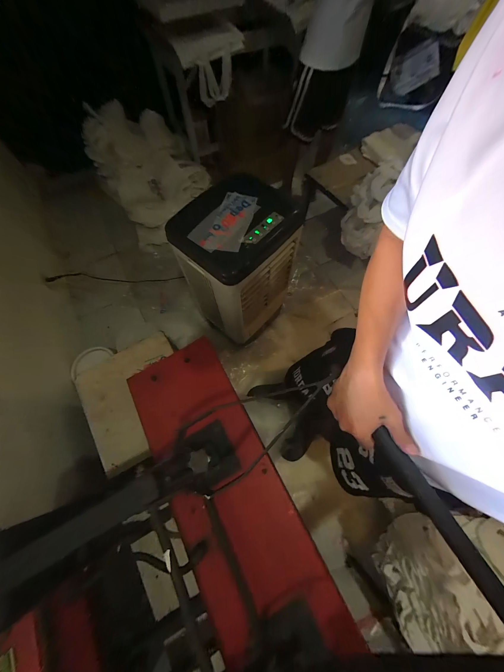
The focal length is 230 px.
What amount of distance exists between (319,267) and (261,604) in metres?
1.610

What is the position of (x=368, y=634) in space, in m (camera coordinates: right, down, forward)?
(0.434, 1.108, 0.869)

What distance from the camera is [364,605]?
0.948 meters

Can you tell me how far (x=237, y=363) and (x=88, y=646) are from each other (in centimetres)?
92.9

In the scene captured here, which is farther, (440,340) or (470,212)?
(440,340)

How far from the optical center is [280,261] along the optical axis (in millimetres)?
871

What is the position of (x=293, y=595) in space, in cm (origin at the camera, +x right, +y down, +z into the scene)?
(8.6, 54.5, 49.1)

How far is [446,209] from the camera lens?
0.210 meters

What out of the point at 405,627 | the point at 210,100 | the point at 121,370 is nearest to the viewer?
the point at 405,627

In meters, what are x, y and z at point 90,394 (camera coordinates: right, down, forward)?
(-0.611, 0.220, 0.885)

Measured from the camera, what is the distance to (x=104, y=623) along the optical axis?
23.34 inches

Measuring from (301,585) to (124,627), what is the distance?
1.700 ft

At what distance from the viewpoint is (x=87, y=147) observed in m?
1.590

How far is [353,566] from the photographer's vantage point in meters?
0.973

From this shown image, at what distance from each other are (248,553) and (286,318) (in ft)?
3.442

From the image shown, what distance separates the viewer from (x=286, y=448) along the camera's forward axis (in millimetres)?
1167

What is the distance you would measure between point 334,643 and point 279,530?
0.185 meters

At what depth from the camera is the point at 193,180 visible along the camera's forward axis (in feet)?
5.526

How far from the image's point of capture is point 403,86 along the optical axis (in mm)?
1836

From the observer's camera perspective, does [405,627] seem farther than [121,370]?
No

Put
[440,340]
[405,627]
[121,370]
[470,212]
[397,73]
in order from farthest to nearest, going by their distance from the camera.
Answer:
1. [397,73]
2. [121,370]
3. [405,627]
4. [440,340]
5. [470,212]

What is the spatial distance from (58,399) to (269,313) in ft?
3.283

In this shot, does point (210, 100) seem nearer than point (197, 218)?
No
